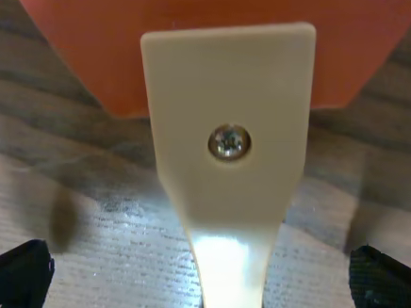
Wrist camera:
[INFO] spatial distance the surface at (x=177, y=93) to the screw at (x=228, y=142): 0.016 m
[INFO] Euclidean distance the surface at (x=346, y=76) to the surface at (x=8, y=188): 0.098 m
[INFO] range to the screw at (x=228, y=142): 0.069 m
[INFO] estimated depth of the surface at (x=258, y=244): 0.081 m
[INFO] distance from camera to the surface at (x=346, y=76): 0.066 m
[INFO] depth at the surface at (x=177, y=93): 0.063 m
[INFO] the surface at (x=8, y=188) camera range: 0.092 m
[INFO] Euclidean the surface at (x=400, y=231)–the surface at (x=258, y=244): 0.052 m
